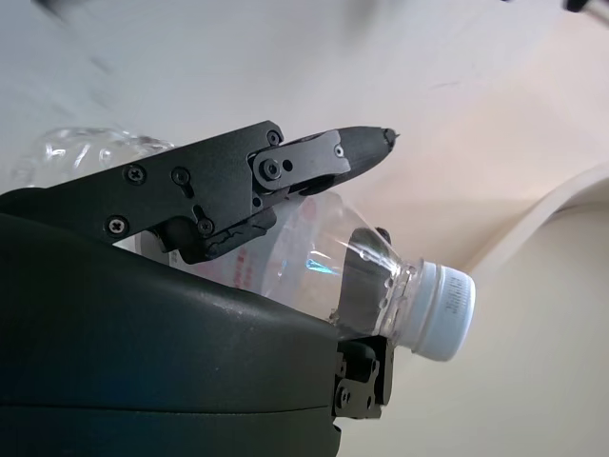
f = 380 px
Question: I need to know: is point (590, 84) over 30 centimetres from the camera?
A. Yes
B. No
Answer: A. Yes

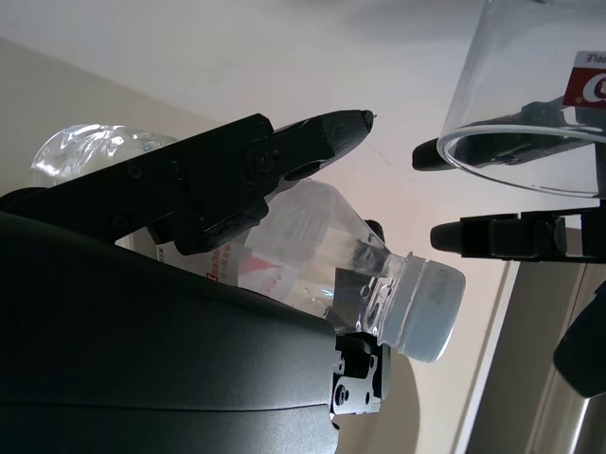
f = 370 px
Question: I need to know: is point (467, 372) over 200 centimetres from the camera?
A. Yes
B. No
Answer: B. No

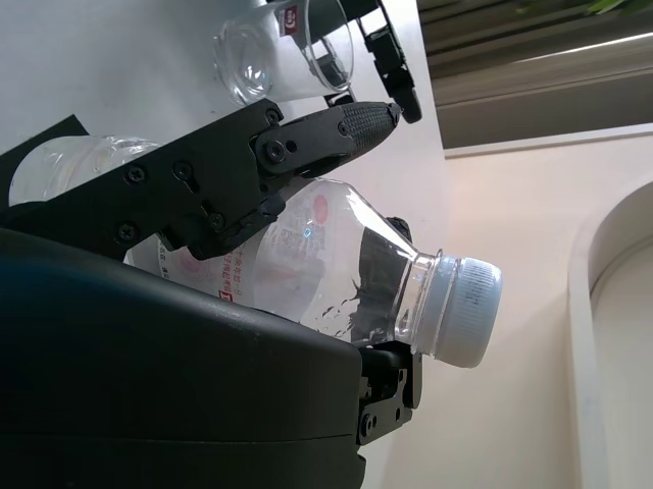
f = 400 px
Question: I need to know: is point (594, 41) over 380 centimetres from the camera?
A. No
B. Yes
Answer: A. No

